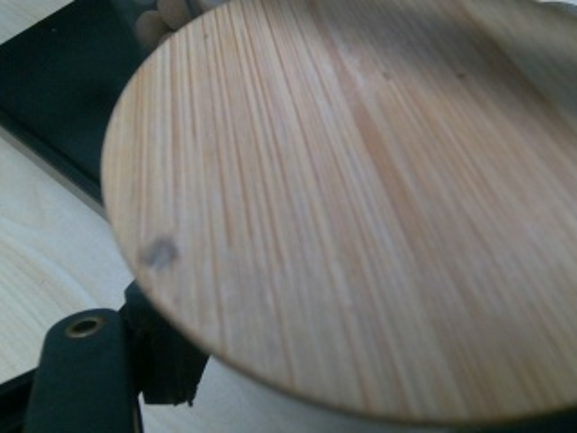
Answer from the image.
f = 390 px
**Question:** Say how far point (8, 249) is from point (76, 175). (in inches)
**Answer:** 1.7 in.

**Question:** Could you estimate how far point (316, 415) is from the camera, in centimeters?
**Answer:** 13.3 cm.

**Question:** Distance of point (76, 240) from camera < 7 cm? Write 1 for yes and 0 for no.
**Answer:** 0

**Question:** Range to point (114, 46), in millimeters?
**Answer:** 236 mm.

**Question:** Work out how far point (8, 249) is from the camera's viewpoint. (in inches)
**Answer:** 7.2 in.

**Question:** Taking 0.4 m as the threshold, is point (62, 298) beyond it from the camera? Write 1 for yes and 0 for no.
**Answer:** 0

